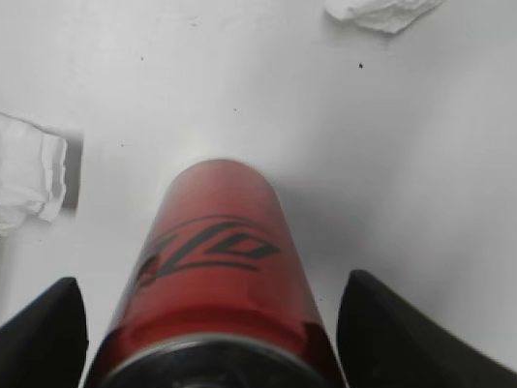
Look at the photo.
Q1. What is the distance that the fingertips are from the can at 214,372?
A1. Approximately 3.5 cm

